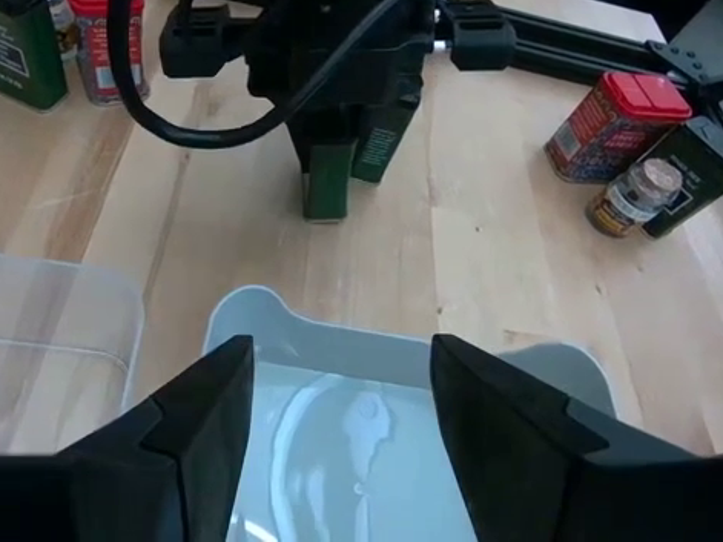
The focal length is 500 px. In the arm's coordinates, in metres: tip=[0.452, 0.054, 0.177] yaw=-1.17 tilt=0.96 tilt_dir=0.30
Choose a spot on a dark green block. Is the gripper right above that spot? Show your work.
Dark green block: at (327, 183)
Spot straight below the gripper: (263, 497)
Error right in the picture ≈ 0.030 m
Error up in the picture ≈ 0.182 m
Picture right, in the arm's axes = (cos(yaw), sin(yaw)) = (cos(-1.17), sin(-1.17)) = (0.390, -0.921)
Picture up, in the arm's axes = (-sin(yaw), cos(yaw)) = (0.921, 0.390)
Move = error right × picture right + error up × picture up = 0.030 × (0.390, -0.921) + 0.182 × (0.921, 0.390) = (0.179, 0.043) m
Target = tip + move = (0.452, 0.054) + (0.179, 0.043) = (0.631, 0.097) m
Distance to move = √(0.179² + 0.043²) = 0.184 m
Lined up (within 0.02 m)? 0.184 ≥ 0.02, so no
